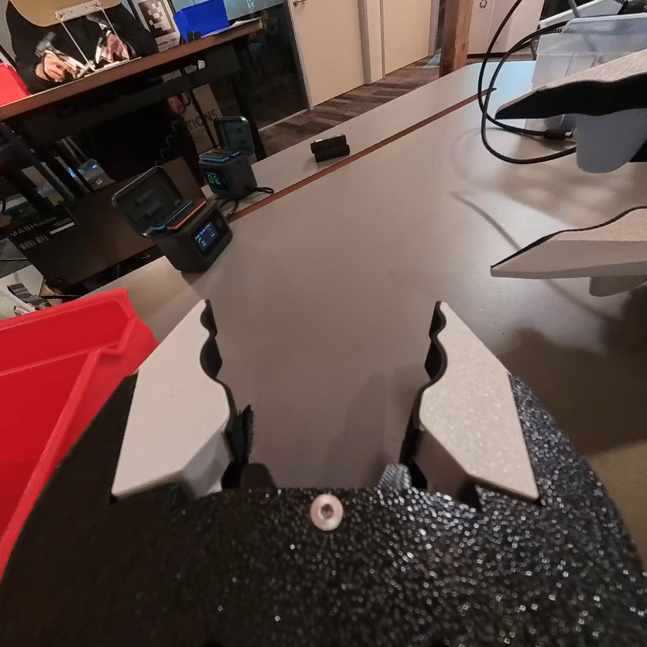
Question: If you stretched a string from the point at [123, 309] straight to the point at [227, 405], how long would it be? Tell me briefly.
Answer: ~84 millimeters

Question: Which sits in front relative to the camera, the point at [419, 104] or the point at [260, 376]? Answer in a sentence.
Answer: The point at [260, 376] is closest.

Question: does the point at [227, 405] sit further than 30 millimeters away from the lens
Yes or no?
Answer: Yes

Question: I'd like the distance from the camera to the point at [324, 52]. Tell me briefly.
Answer: Estimated at 3274 millimeters.

Question: The point at [368, 98] is how far from the camera? Tell me briefly.
Answer: Maybe 3257 millimeters.

